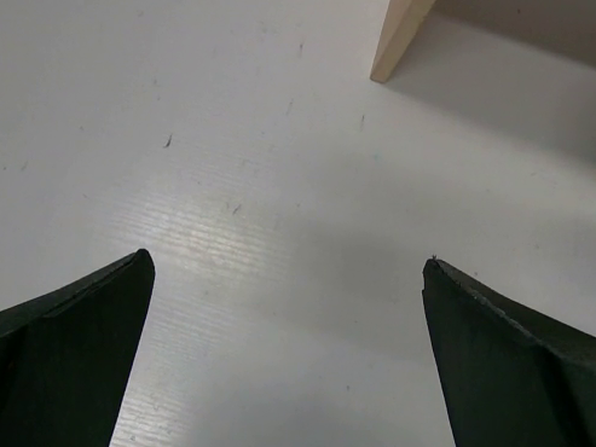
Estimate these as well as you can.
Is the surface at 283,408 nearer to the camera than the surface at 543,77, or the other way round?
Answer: surface at 283,408
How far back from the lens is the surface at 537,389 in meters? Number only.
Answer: 0.077
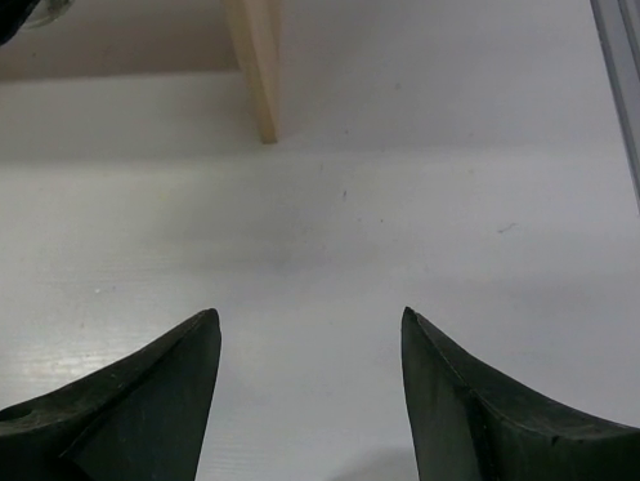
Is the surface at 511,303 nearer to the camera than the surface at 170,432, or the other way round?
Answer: surface at 170,432
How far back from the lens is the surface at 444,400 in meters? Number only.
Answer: 0.089
